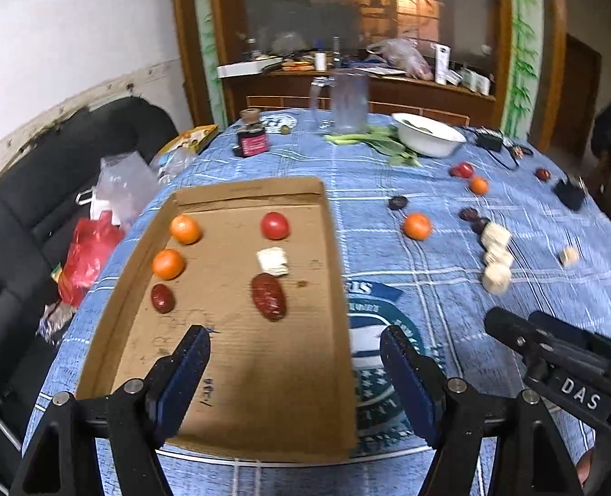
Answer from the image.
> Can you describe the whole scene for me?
A table covered with a blue patterned cloth holds a shallow open box and a scattering of small food items, such as orange fruits and dark red dates. Farther back are a clear pitcher, a white bowl and some leafy greens, with a cluttered wooden shelf behind them. Black gripper fingers reach in from the bottom of the view, and a black seat is on the left.
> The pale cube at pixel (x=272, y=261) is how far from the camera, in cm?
Looks like 25.0 cm.
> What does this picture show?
It shows a black gripper over a cloth-covered table with a shallow box and assorted small fruits and other food pieces.
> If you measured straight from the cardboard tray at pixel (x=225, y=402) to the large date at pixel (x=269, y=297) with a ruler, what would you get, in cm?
It's about 9.2 cm.
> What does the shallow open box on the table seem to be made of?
It seems to be made of brown cardboard.
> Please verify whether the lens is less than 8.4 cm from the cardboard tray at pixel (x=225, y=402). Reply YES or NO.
NO.
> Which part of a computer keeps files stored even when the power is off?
The storage drive
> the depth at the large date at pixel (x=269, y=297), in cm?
About 22.4 cm.
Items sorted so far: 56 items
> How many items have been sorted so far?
56 items have been sorted so far.
